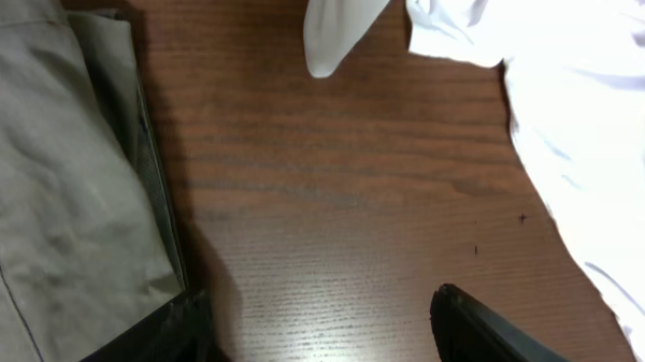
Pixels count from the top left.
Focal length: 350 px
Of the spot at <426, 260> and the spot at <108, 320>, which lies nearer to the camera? The spot at <108, 320>.
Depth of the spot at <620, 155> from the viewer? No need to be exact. 24cm.
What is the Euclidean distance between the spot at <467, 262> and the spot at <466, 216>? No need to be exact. 3cm.
